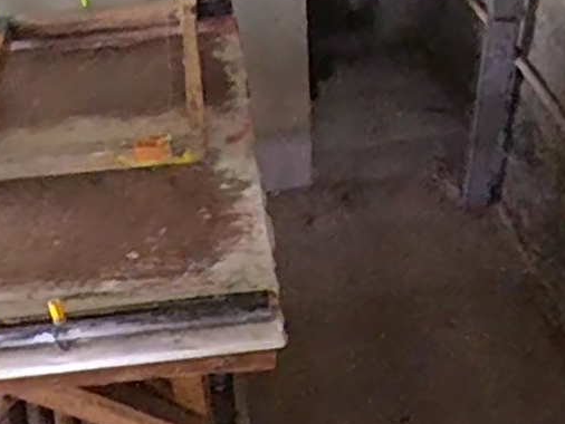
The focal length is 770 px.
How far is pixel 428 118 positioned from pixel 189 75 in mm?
1120

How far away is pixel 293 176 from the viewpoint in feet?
6.688

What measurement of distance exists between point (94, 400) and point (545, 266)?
1.183 meters

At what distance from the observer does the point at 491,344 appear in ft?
6.261

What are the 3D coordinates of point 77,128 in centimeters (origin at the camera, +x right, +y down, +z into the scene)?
(-31.8, -12.9, 119.3)

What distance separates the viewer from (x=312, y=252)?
2.080 m

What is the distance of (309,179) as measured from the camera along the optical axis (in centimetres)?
205.2

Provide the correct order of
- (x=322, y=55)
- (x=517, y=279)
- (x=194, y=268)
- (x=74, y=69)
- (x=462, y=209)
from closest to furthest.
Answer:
(x=194, y=268) → (x=74, y=69) → (x=517, y=279) → (x=462, y=209) → (x=322, y=55)

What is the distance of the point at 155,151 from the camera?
3.669 feet

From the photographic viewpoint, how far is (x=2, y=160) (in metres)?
1.133

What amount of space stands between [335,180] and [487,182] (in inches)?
15.45

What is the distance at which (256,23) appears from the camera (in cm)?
188.0

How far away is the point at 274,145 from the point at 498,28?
0.616 m

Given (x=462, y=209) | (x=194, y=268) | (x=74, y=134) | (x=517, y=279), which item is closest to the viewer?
(x=194, y=268)

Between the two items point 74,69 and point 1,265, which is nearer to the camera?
point 1,265

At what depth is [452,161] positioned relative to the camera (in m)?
2.160

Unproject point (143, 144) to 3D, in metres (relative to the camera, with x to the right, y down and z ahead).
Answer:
(-0.204, -0.099, 1.127)

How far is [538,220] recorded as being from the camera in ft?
6.021

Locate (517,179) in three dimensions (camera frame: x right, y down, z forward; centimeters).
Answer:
(57.6, -8.0, 191.4)

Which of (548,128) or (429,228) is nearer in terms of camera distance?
(548,128)

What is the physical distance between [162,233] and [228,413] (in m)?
0.657

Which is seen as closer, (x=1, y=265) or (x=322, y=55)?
(x=1, y=265)

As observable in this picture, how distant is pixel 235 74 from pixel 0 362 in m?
0.643
